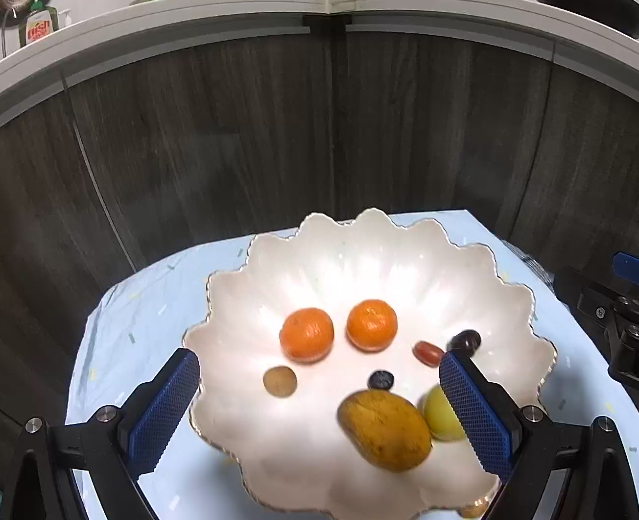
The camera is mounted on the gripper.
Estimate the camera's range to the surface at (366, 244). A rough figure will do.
approx. 0.31m
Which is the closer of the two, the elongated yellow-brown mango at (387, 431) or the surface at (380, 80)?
the elongated yellow-brown mango at (387, 431)
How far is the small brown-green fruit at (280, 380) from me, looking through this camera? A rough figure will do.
approx. 0.22m
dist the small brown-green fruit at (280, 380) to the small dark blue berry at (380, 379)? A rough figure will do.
approx. 0.08m
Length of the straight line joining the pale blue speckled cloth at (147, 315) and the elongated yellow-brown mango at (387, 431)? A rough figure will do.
approx. 0.27m
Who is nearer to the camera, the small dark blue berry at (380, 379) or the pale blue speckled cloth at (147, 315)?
the small dark blue berry
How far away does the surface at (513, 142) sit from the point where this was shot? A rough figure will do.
approx. 0.34m
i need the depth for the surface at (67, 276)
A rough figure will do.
approx. 0.31m
